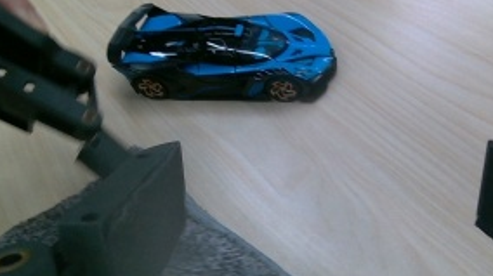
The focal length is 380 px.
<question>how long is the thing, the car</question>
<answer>Best guess, 15.0 centimetres.</answer>
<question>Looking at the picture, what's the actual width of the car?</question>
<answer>Maybe 5.5 centimetres.</answer>
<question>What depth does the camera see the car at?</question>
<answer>Depth: 24.6 centimetres.</answer>
